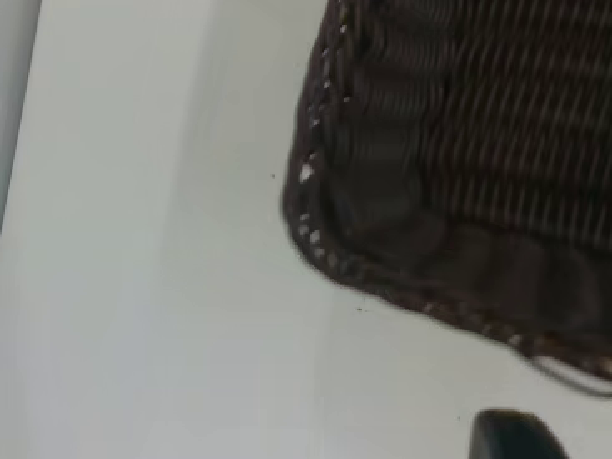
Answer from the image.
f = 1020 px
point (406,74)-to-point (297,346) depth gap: 4.0 inches
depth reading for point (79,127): 24.9 inches
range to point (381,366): 23.1 inches
